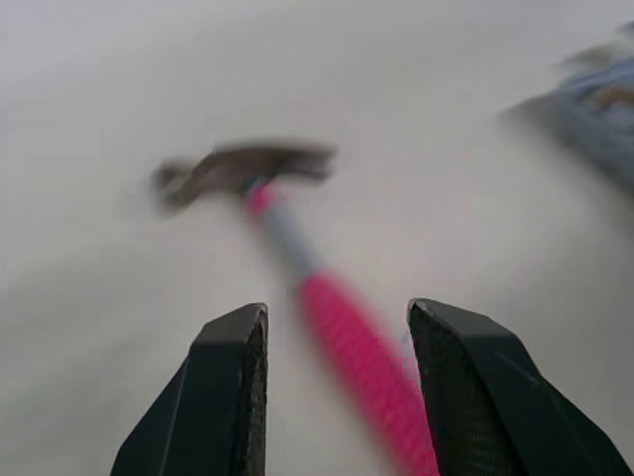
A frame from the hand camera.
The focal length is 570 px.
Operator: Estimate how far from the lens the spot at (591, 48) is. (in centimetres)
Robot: 34.0 centimetres.
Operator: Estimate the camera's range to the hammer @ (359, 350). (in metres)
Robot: 0.173 metres.
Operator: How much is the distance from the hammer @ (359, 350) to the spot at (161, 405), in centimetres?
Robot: 11.0 centimetres.
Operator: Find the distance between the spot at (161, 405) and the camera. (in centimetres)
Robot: 6.8 centimetres.
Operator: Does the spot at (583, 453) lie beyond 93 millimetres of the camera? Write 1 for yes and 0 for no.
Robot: 0
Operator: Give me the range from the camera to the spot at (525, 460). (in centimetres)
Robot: 6.1 centimetres.
